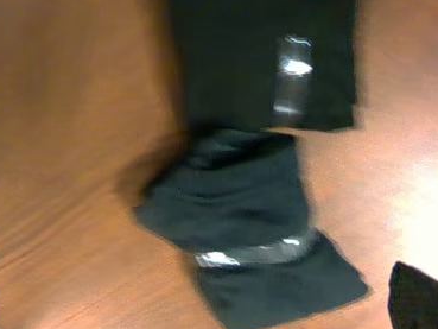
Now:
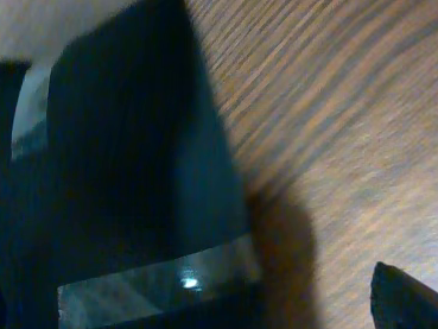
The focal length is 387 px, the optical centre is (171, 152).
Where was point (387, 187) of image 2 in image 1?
out of view
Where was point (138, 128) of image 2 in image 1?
out of view
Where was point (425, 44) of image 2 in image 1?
out of view
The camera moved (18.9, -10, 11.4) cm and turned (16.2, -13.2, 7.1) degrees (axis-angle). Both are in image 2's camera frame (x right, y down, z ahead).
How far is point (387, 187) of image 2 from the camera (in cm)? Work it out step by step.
Same point in image 1: out of view, so can't triangulate
Depth ≈ 11.9 cm
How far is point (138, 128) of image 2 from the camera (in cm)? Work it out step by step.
Same point in image 1: out of view, so can't triangulate
Depth ≈ 14.7 cm
